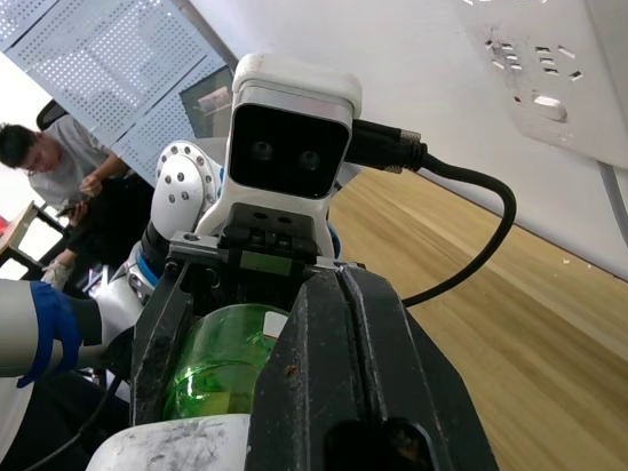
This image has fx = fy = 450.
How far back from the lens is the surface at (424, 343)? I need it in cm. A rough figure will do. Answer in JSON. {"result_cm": 7}
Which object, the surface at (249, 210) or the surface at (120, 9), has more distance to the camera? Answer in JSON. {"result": "surface at (120, 9)"}
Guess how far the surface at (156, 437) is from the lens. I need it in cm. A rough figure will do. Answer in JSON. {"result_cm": 7}
